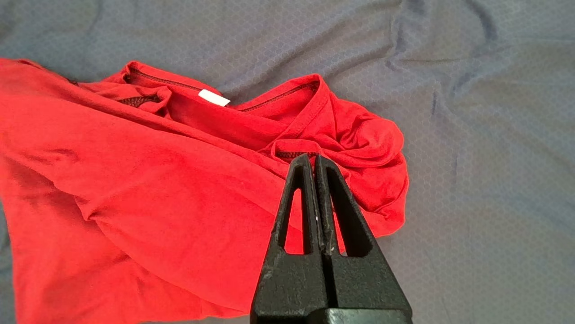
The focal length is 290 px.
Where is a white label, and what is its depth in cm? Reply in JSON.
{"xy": [214, 97], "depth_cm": 29.8}
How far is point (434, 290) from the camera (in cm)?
31.3
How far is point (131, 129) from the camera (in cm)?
26.7
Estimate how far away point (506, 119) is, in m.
0.324
